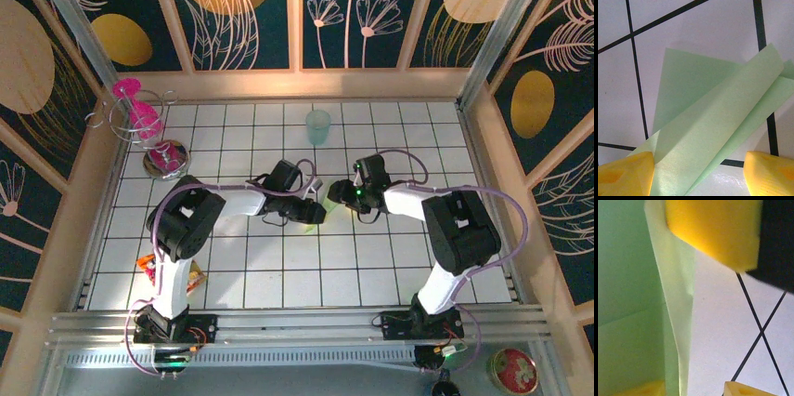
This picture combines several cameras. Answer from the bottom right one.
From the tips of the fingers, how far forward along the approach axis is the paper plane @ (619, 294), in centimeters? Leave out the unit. 1.2
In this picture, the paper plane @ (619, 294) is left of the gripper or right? left
